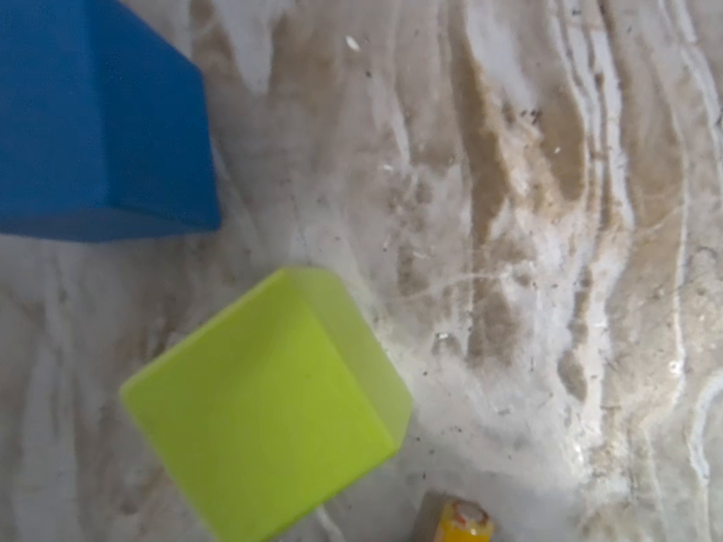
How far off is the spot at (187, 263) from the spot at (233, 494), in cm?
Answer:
The distance is about 4.9 centimetres.
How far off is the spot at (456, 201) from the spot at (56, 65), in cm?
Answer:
The distance is about 6.3 centimetres.
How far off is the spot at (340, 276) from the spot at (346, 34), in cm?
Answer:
The distance is about 4.3 centimetres.
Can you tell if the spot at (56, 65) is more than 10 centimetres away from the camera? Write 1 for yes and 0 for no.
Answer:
0
